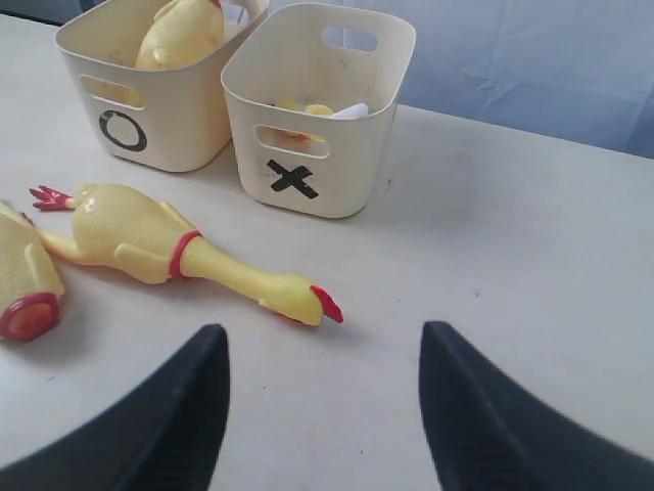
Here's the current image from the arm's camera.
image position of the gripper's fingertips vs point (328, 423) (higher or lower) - higher
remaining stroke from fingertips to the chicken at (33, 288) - 0.283 m
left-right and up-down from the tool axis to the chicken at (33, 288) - 0.242 m to the left, then 0.129 m down
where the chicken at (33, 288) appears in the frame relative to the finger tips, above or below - above
